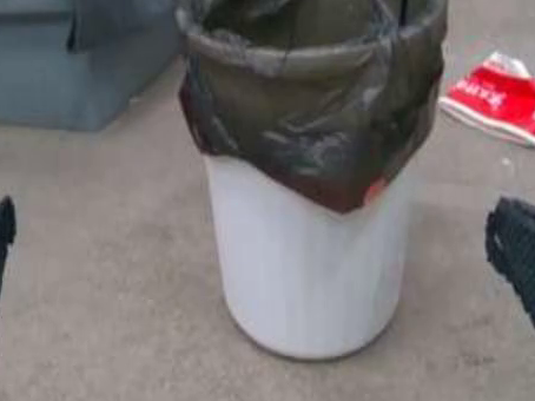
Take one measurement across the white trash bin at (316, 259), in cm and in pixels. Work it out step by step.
True span ≈ 19.3 cm
Endpoints: (219, 256), (404, 263)
Span in the image = √((404 - 219)² + (263 - 256)²) = 185 px
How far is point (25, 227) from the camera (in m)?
0.893
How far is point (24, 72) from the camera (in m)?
1.149
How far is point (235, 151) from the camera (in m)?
0.504
